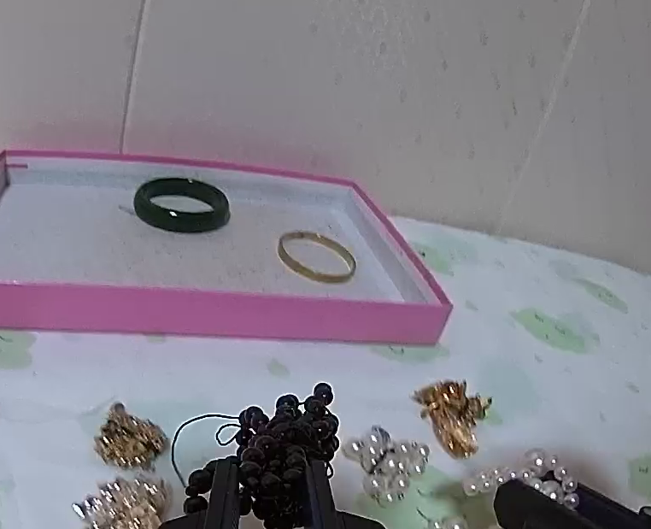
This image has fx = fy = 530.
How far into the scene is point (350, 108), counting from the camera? 443 millimetres
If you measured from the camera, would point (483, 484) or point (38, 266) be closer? point (483, 484)
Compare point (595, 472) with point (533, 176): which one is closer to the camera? point (595, 472)
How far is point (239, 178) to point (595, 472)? 337 millimetres
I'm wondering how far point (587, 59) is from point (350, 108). 269 millimetres
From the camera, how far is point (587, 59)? 476 millimetres
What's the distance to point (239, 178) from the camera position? 425 millimetres
